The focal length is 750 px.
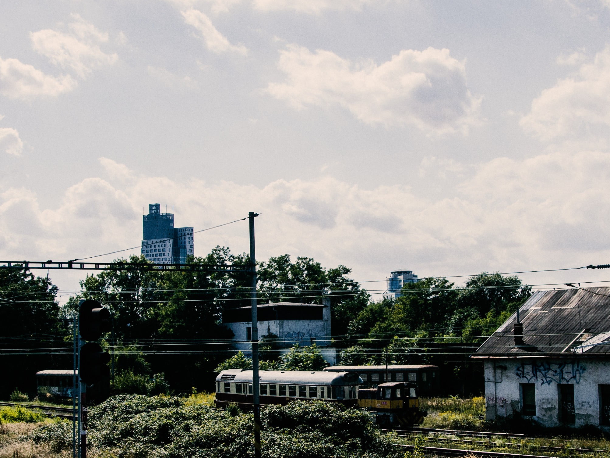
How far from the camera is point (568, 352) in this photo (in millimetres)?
34223

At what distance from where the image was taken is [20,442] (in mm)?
34594

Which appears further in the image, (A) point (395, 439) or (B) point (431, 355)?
(B) point (431, 355)

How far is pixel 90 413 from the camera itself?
41049 millimetres

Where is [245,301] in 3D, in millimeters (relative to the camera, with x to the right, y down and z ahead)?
(-5888, 7452, 75759)

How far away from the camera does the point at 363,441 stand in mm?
26825

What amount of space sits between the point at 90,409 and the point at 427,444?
20.8 m

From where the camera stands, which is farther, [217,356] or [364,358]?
[217,356]

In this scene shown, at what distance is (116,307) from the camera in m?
80.2

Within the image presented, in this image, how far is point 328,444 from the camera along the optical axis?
84.0 ft

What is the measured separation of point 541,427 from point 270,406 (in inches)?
512

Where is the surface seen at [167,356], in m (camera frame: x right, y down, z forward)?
(-12.63, 11.91, 69.15)

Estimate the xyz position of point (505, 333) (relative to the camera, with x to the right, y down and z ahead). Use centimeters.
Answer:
(1060, 558, 3904)

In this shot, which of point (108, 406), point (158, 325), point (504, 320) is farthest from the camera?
point (158, 325)

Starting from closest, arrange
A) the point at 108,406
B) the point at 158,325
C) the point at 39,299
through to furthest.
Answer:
the point at 108,406
the point at 39,299
the point at 158,325

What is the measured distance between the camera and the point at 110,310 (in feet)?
41.6

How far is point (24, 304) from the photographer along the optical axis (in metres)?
77.8

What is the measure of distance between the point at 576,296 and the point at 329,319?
38.8 meters

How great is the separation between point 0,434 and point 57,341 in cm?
4031

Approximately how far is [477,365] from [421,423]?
52.8 feet

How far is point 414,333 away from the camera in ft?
227

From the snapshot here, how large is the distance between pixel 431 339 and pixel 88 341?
151ft
